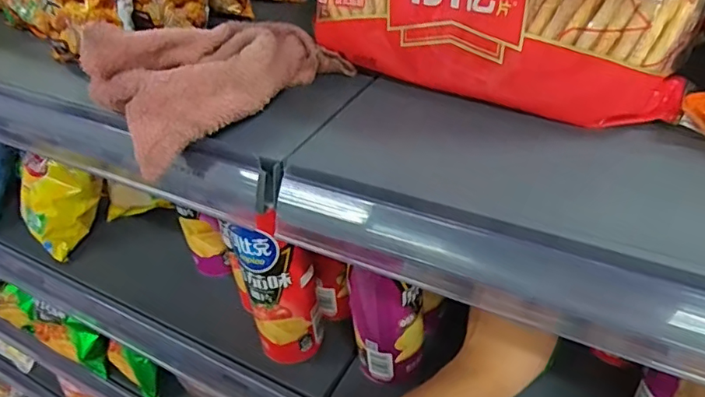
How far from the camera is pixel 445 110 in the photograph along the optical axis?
379mm

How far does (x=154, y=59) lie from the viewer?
37.8 centimetres

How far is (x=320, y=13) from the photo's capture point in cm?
40.4

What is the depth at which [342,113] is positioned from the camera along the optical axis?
37.3 cm

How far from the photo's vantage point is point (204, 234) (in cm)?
61.0

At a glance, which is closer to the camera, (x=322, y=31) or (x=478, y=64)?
(x=478, y=64)

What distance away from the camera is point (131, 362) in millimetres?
800

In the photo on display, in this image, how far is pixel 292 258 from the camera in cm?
45.3

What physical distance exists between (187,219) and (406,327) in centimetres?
28.6

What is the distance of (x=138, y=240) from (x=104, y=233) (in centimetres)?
5.2

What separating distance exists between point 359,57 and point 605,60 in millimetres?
173

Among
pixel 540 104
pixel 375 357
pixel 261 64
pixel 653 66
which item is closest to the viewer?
pixel 653 66

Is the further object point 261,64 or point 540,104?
point 261,64

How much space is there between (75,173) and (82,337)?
1.079 feet

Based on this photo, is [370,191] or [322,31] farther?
[322,31]

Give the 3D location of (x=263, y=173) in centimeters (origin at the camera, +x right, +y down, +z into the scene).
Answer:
(-5.7, -1.6, 33.7)

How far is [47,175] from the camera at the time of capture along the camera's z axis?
0.65 metres

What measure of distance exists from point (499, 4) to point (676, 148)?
0.14 meters

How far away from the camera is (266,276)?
460 mm

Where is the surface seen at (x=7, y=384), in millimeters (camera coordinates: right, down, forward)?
(-1085, 586, 1653)

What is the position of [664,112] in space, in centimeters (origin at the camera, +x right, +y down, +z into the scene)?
(19.3, -5.3, 32.4)

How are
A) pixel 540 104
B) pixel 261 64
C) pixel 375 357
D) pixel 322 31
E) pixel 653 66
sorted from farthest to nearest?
pixel 375 357
pixel 322 31
pixel 261 64
pixel 540 104
pixel 653 66

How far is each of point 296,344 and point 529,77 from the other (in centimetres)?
33.6
